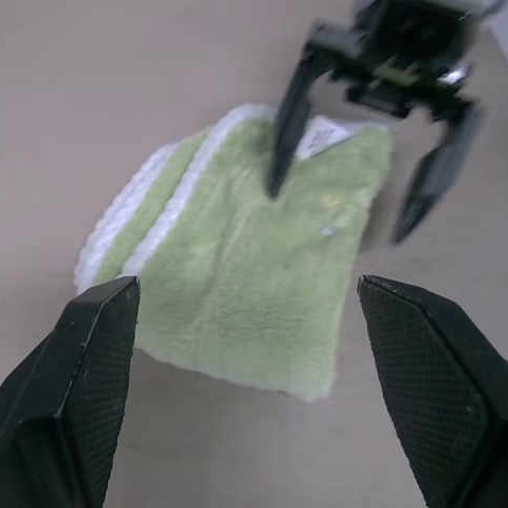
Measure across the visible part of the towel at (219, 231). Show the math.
True size ≈ 13.2 cm
Edge pixels: (112, 203), (352, 266)
Apparent size = √((352 − 112)² + (266 − 203)²) = 248 px
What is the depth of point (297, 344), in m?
0.18
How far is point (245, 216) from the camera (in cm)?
21.2
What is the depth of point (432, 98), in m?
0.20
